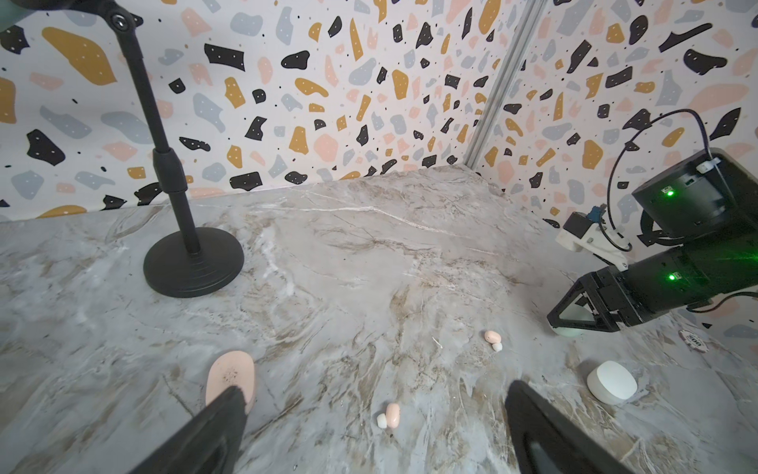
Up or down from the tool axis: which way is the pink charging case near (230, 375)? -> down
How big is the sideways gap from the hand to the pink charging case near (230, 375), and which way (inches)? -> 5.3 left
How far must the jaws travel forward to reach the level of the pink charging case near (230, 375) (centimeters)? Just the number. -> 11.6
